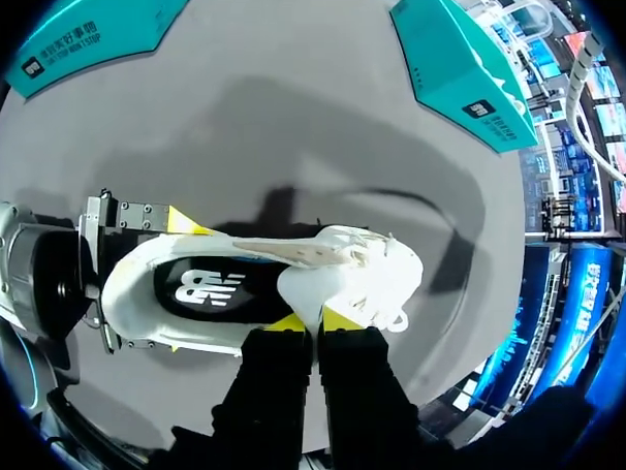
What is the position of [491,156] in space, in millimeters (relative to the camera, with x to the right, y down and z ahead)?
(444, -192, 385)

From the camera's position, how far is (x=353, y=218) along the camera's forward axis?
0.825ft

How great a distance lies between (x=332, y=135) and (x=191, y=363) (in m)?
0.312

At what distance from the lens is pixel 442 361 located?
0.330m

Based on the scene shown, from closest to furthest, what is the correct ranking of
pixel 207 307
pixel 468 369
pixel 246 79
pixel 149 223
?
pixel 149 223 → pixel 207 307 → pixel 246 79 → pixel 468 369

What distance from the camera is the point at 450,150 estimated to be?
318mm

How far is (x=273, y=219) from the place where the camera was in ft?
0.723

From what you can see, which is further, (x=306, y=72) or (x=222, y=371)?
(x=306, y=72)

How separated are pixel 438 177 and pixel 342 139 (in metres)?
0.179

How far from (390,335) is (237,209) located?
0.261 m

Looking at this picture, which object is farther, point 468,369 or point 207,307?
point 468,369

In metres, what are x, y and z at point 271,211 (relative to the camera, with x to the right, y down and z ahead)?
(-0.043, -0.024, 0.219)

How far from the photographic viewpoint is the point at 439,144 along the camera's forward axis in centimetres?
30.6

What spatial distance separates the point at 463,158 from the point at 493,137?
14.0 centimetres

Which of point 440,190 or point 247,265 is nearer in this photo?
point 247,265

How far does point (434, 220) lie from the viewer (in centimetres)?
30.0

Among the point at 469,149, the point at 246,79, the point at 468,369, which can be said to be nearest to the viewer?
the point at 246,79

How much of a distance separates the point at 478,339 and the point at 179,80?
753 mm

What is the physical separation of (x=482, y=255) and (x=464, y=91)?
0.327 meters

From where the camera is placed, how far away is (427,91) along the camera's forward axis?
0.856ft

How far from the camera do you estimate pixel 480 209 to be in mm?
356

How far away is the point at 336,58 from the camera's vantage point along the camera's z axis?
238 mm

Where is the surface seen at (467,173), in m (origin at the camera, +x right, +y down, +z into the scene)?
(0.300, -0.118, 0.336)
